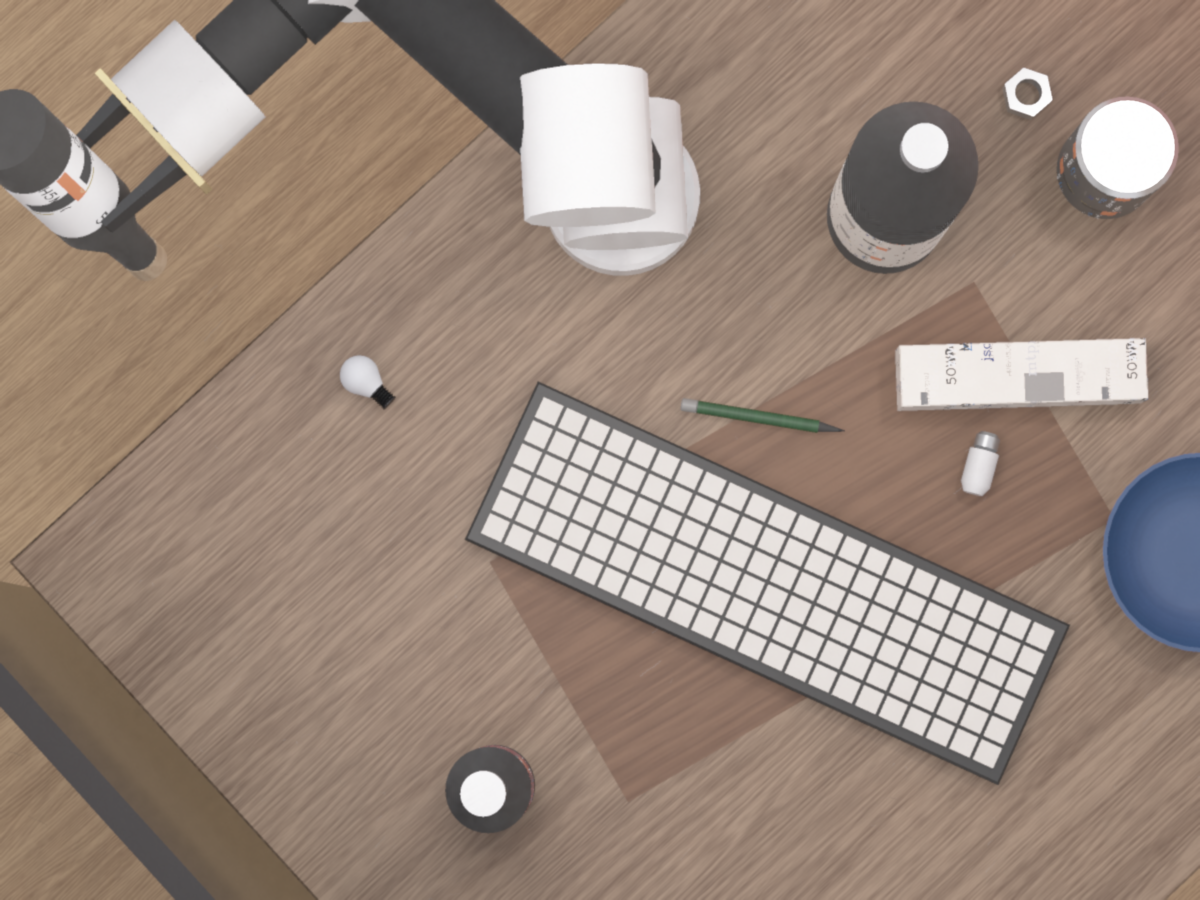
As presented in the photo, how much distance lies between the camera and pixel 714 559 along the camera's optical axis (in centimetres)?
244.0

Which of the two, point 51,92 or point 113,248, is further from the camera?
point 51,92

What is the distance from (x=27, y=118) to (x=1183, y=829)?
0.985 metres

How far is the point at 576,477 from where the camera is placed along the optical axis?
8.013 ft

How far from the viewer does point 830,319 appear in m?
2.468

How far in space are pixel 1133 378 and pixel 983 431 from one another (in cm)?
11.7

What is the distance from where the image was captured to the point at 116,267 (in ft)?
10.950

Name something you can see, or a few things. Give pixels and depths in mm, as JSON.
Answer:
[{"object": "box", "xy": [1021, 374], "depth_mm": 2427}, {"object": "bottle", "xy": [901, 186], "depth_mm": 2203}]

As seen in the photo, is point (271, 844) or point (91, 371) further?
point (91, 371)

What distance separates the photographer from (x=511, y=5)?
3357mm

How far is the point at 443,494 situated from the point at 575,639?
14.6cm

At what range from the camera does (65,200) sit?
2264 millimetres

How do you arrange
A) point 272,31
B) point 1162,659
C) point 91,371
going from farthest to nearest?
point 91,371, point 1162,659, point 272,31

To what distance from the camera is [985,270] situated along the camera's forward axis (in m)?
2.470

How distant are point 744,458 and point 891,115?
34.0 centimetres

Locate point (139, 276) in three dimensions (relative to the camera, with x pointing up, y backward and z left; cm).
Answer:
(12.7, -241.4, 33.7)

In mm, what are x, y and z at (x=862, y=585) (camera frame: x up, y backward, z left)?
(-100, -2436, -194)

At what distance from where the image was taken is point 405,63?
3353 mm
